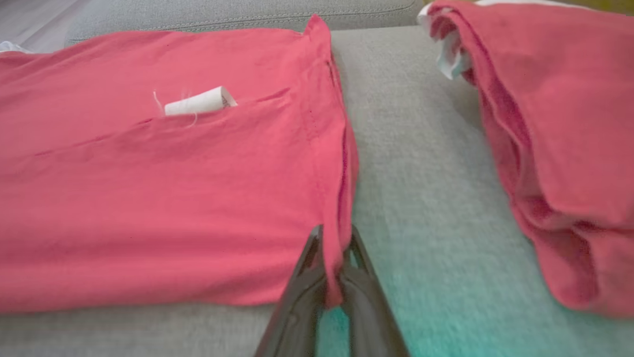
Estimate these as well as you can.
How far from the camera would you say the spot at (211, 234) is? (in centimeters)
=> 10.4
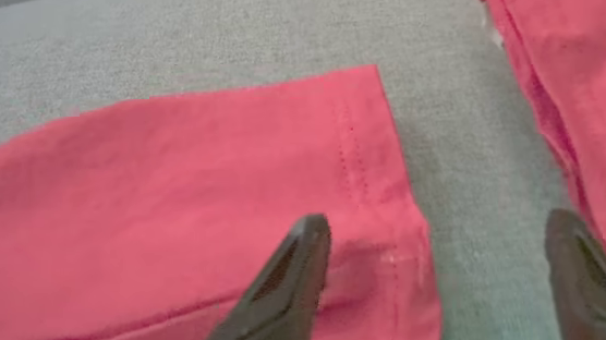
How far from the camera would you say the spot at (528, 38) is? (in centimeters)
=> 14.2
